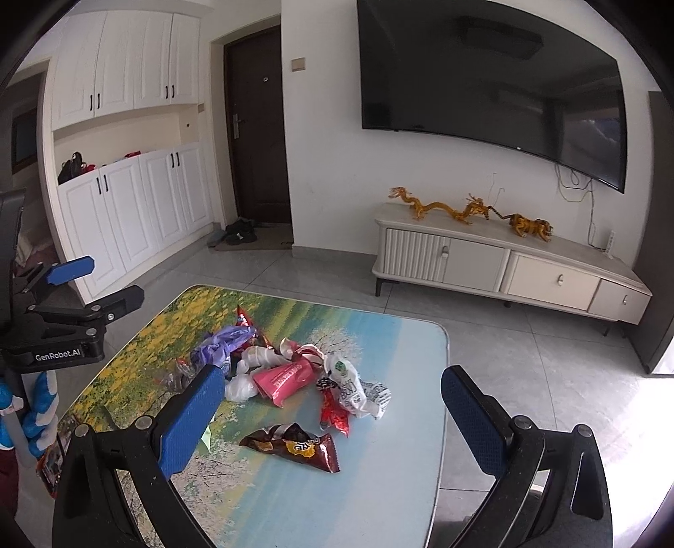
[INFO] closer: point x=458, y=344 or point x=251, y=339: point x=251, y=339
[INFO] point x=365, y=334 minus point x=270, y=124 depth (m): -1.451
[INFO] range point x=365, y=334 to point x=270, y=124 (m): 2.205
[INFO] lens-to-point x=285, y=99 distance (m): 1.186
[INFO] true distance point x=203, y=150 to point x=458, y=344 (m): 2.536
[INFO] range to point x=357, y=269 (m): 1.575
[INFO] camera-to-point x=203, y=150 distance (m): 1.951
